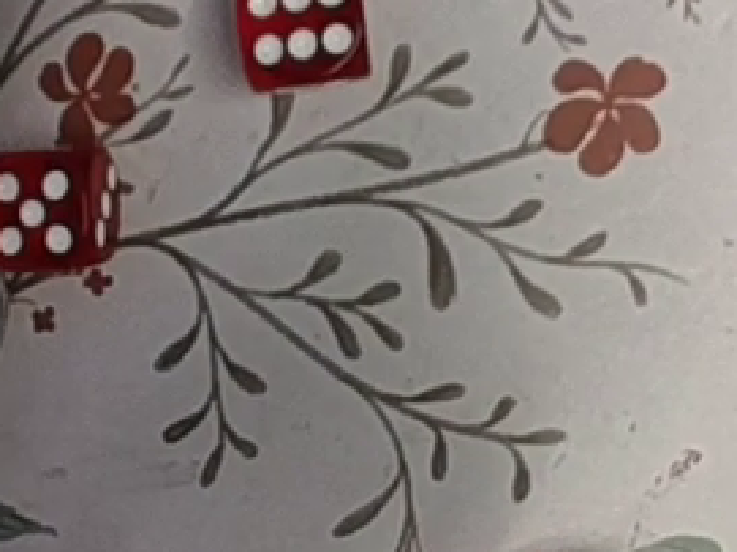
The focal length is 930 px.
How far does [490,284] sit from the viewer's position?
131mm

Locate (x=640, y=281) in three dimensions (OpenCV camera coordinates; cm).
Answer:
(3.9, 0.1, 13.1)

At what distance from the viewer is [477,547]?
13.8cm

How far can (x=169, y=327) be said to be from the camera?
0.132 meters

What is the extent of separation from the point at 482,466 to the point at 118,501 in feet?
0.183

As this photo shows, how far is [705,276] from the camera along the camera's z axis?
0.428ft

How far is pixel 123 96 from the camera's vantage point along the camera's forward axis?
127 mm

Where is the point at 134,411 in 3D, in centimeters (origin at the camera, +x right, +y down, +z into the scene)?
(-3.5, 2.0, 13.4)

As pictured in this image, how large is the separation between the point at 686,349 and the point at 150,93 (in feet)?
0.284

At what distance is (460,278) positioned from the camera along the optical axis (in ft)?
0.429

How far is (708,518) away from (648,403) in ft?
0.075

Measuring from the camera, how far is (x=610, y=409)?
0.439 feet

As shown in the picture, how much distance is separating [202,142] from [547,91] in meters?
0.049

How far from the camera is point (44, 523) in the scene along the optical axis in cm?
13.8

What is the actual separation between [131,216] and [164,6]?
0.030m

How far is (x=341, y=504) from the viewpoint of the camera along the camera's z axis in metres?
0.137

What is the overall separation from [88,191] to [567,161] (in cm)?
6.6

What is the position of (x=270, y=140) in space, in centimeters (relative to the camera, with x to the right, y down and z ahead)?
(-1.4, -1.9, 12.8)
